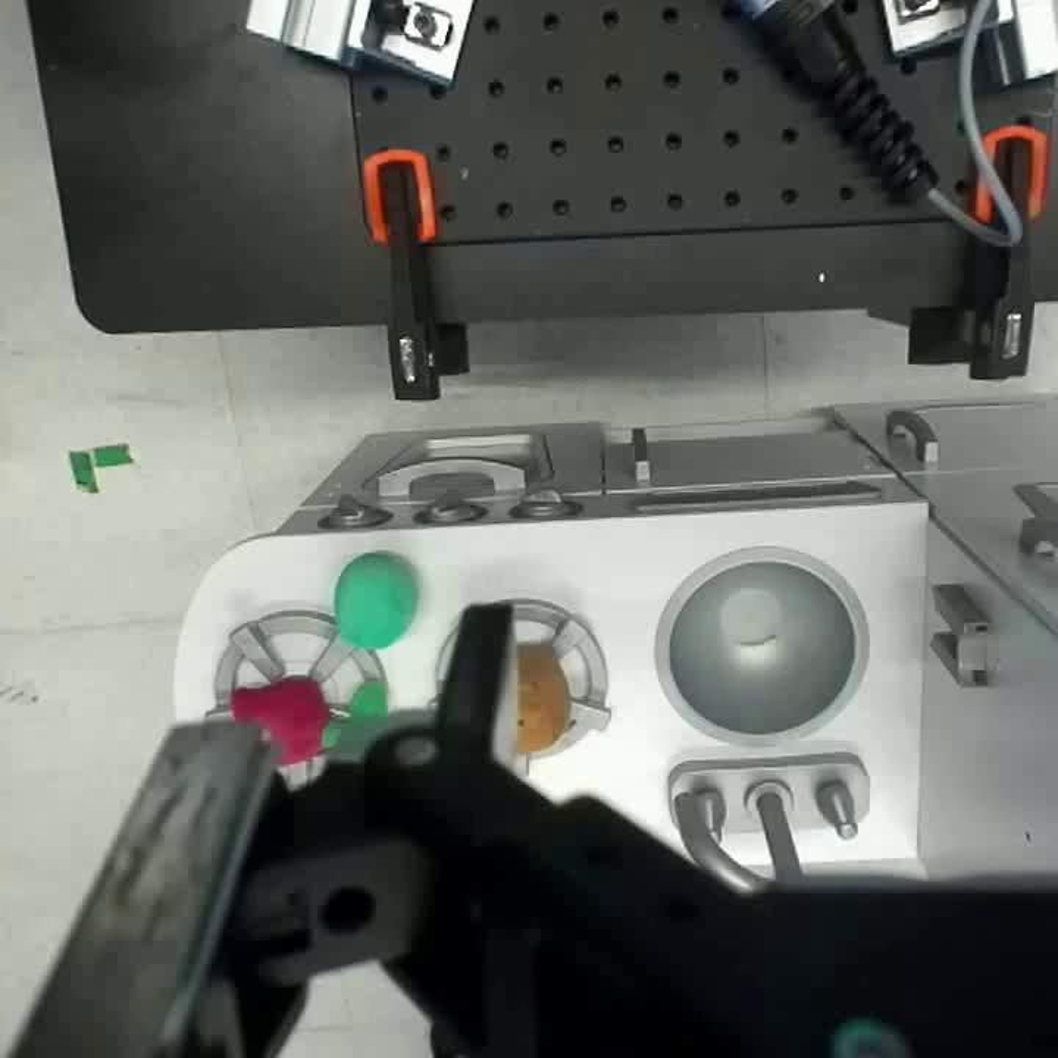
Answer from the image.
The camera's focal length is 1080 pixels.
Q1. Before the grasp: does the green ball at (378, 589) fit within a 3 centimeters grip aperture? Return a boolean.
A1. false

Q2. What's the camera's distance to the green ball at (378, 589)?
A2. 76.3 centimeters

